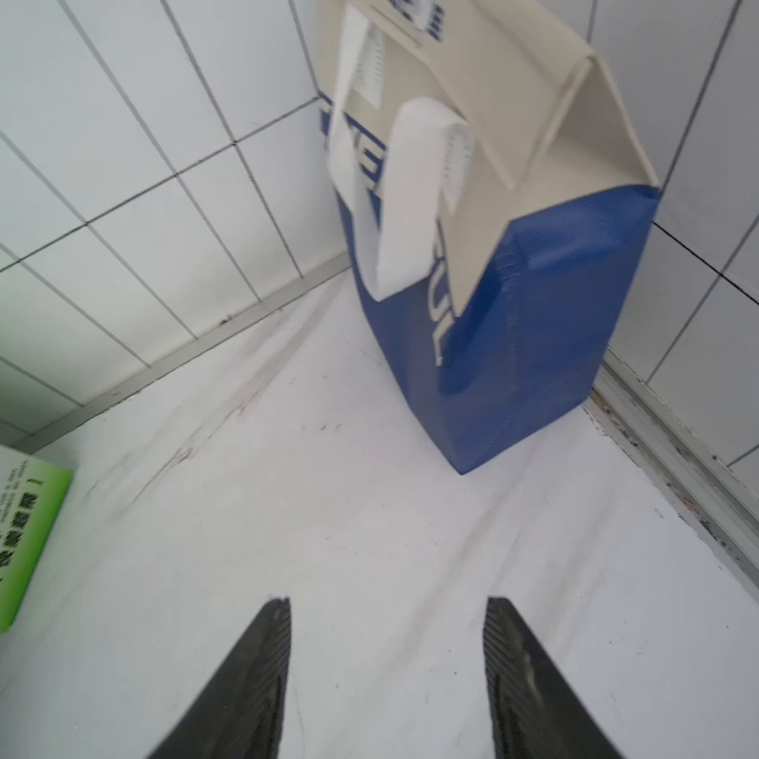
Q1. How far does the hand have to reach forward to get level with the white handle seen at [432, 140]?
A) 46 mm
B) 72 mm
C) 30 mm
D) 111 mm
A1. D

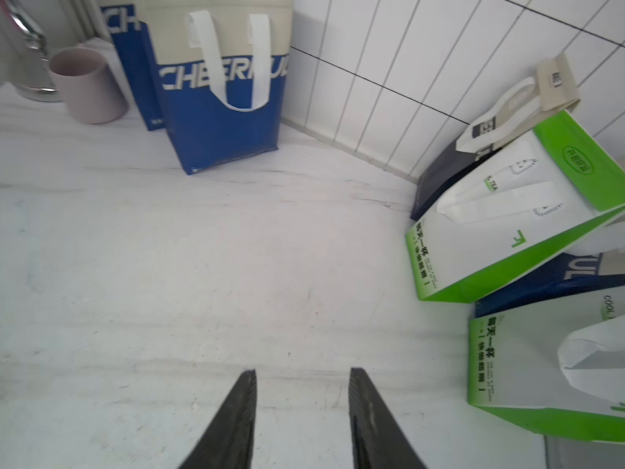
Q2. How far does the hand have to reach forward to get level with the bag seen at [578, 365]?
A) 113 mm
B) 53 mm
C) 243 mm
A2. A

